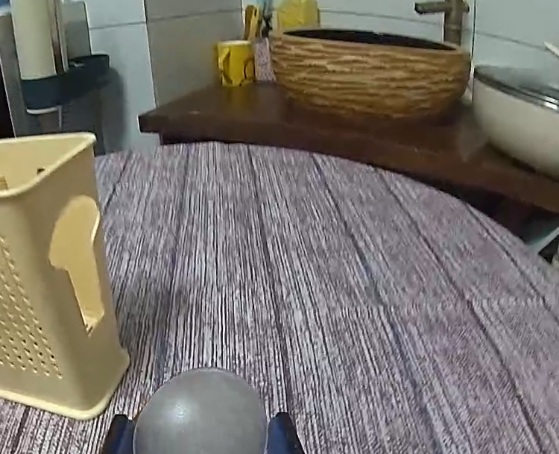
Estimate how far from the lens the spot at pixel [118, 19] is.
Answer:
That's 32.8 in.
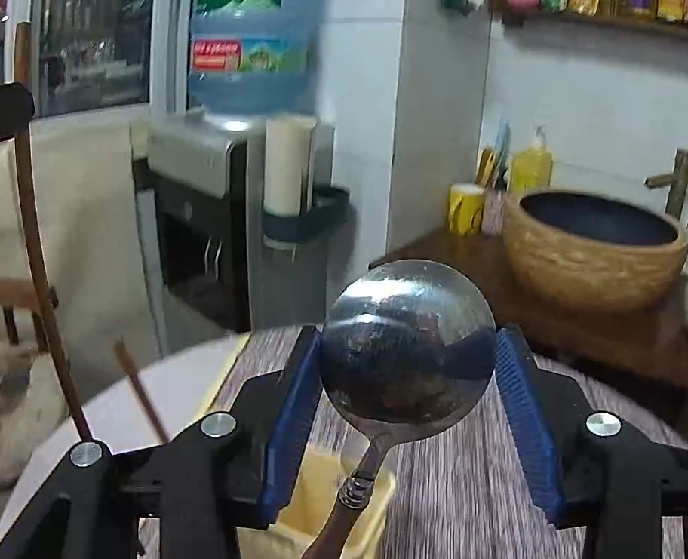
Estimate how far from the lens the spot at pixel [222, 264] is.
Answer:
That's 36.4 in.
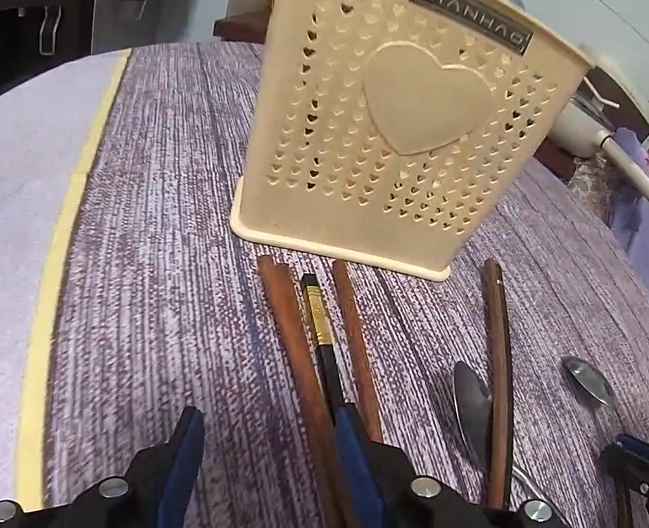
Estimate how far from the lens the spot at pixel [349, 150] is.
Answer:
That's 6.6 in.
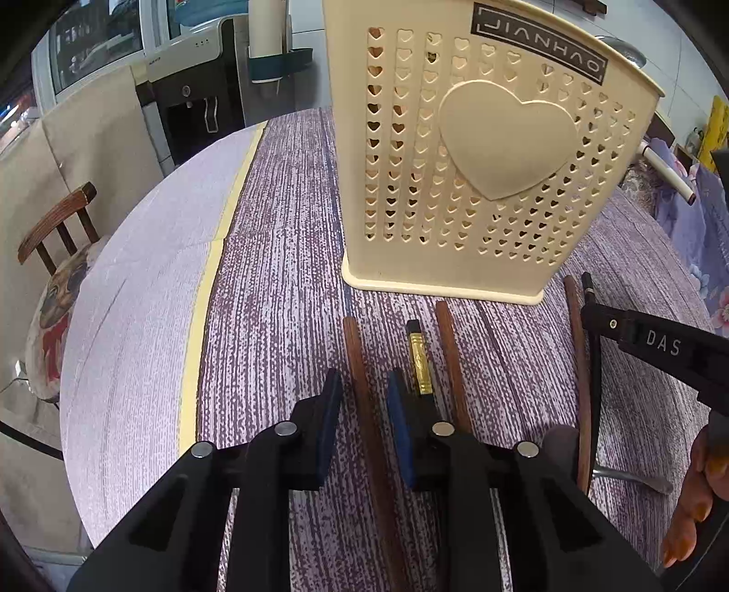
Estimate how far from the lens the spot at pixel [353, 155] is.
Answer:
That's 3.7 in.
